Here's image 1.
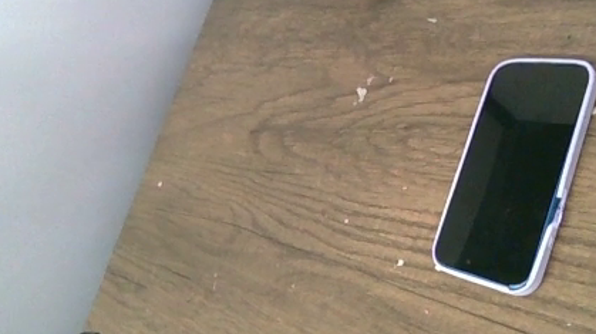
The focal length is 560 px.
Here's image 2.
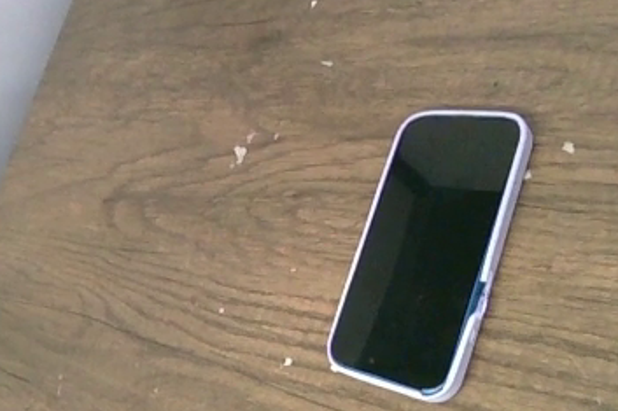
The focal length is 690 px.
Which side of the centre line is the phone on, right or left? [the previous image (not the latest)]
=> right
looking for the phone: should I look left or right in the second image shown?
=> right
